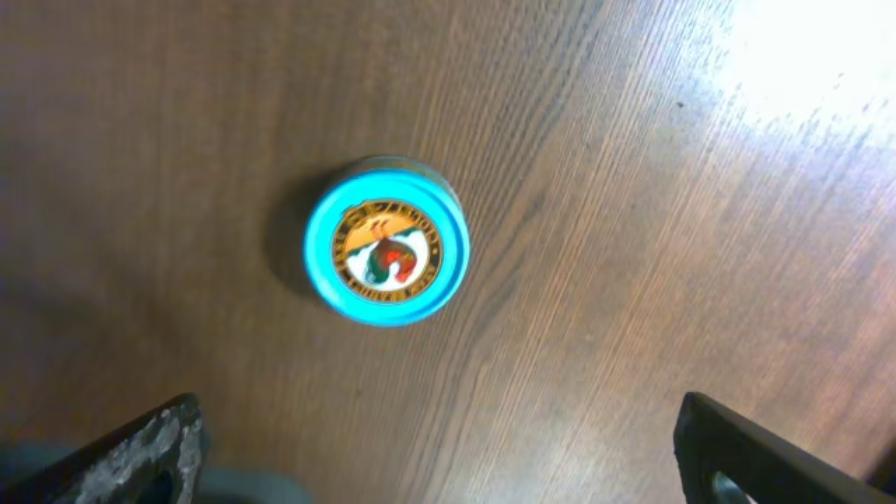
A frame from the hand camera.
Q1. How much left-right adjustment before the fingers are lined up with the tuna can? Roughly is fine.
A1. left by 25 mm

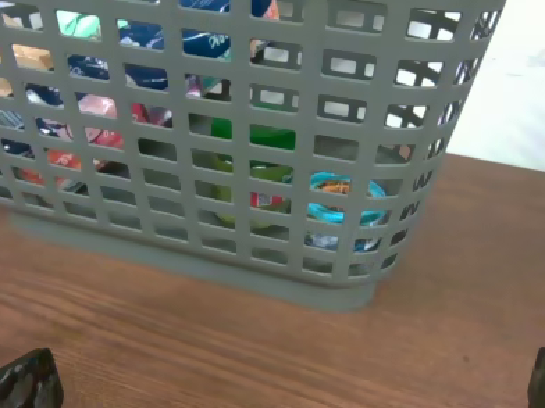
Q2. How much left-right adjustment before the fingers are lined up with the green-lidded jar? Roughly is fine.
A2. left by 16 mm

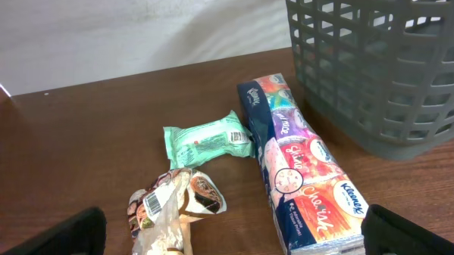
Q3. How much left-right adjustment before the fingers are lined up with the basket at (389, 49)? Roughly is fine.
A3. right by 122 mm

